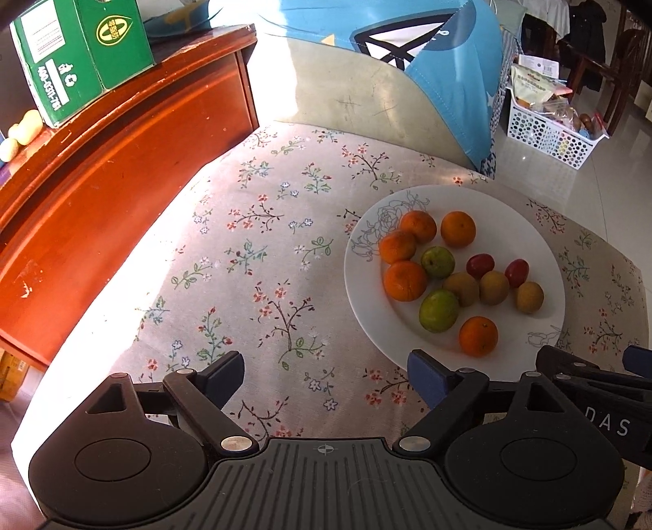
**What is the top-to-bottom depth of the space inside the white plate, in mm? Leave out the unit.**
10

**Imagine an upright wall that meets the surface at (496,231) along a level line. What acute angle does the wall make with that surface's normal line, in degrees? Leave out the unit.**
12

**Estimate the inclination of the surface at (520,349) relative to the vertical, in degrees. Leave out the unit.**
73

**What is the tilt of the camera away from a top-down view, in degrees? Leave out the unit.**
34

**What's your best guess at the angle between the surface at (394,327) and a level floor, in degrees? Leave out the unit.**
14

